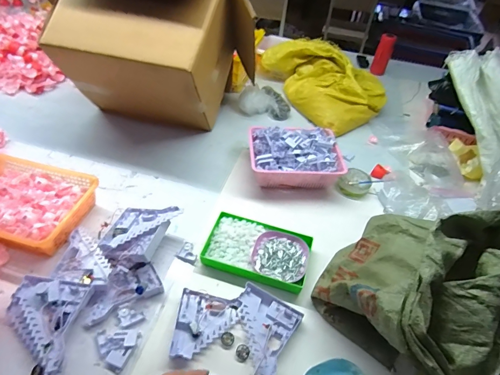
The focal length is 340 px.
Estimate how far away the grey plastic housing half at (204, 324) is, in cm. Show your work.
Opposite edges: (202, 292), (188, 359)
Physical span: about 13.6 cm
Apparent span = sqrt((202 - 188)^2 + (359 - 292)^2) = 68 px
Distance = focal length * physical span / apparent span = 340 * 13.6 / 68 = 68.0 cm
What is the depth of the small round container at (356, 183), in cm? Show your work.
Opposite edges: (342, 175), (368, 192)
Physical span: about 9.2 cm
Apparent span = sqrt((368 - 342)^2 + (192 - 175)^2) = 31 px
Distance = focal length * physical span / apparent span = 340 * 9.2 / 31 = 100.9 cm
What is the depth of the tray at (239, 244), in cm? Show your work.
Opposite edges: (204, 244), (305, 276)
Physical span: about 25.4 cm
Apparent span = sqrt((305 - 204)^2 + (276 - 244)^2) = 106 px
Distance = focal length * physical span / apparent span = 340 * 25.4 / 106 = 81.5 cm
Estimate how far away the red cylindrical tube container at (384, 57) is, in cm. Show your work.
Opposite edges: (390, 34), (375, 75)
Physical span: about 20.1 cm
Apparent span = sqrt((390 - 375)^2 + (75 - 34)^2) = 44 px
Distance = focal length * physical span / apparent span = 340 * 20.1 / 44 = 155.3 cm
